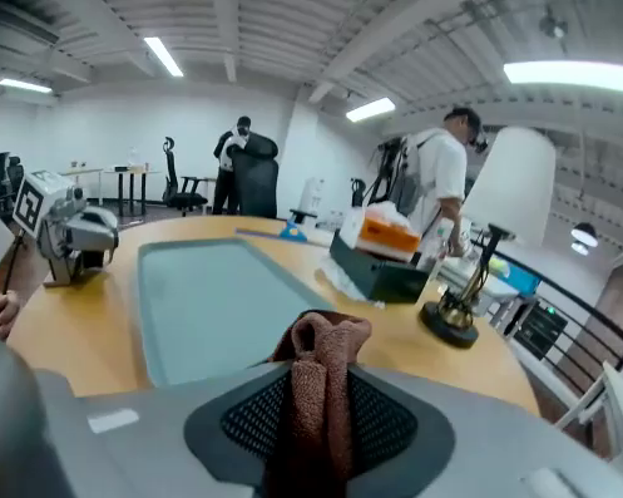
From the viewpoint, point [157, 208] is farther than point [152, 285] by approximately 295.3 cm.
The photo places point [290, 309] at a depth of 27.6 cm.
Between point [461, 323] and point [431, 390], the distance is 33.2 cm.
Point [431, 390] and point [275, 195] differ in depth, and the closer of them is point [431, 390].
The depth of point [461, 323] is 27.8 cm.
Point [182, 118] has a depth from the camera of 298.8 cm.
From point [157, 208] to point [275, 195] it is 319.0 cm.
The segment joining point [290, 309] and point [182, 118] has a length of 454.6 cm.
